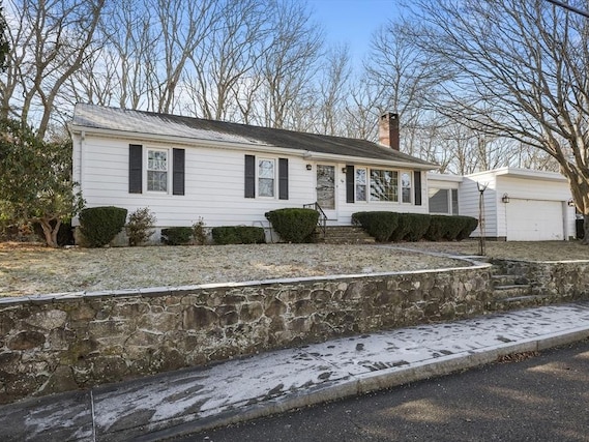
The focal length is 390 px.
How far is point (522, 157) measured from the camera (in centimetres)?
3106

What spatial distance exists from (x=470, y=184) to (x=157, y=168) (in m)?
13.8

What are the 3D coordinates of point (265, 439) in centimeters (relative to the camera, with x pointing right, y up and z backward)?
(-22, -171, -306)

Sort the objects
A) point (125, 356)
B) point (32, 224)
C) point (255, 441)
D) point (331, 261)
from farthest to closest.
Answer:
point (32, 224)
point (331, 261)
point (125, 356)
point (255, 441)

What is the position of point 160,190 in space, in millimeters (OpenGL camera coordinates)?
(-3903, 881, -11572)

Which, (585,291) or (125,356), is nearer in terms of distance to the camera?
(125,356)

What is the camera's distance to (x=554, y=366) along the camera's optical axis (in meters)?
4.40

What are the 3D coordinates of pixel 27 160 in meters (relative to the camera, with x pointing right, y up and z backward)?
(-5.58, 1.26, -8.37)

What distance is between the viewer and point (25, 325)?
4050mm

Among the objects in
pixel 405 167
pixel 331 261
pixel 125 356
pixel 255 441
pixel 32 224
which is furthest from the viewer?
pixel 405 167

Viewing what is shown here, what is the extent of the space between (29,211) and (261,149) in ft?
21.3

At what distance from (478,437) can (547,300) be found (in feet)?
19.6

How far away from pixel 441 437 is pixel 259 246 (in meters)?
7.34

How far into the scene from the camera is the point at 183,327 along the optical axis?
4.63 metres

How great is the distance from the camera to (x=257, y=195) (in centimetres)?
1278

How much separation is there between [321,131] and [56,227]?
19799 millimetres

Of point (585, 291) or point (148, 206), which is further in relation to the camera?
point (148, 206)

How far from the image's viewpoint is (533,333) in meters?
5.41

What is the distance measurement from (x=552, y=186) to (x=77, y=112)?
20.1m

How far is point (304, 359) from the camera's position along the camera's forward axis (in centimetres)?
464

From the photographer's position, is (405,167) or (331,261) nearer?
(331,261)

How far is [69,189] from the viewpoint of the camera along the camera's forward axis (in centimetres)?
912

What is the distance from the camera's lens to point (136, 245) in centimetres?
1054
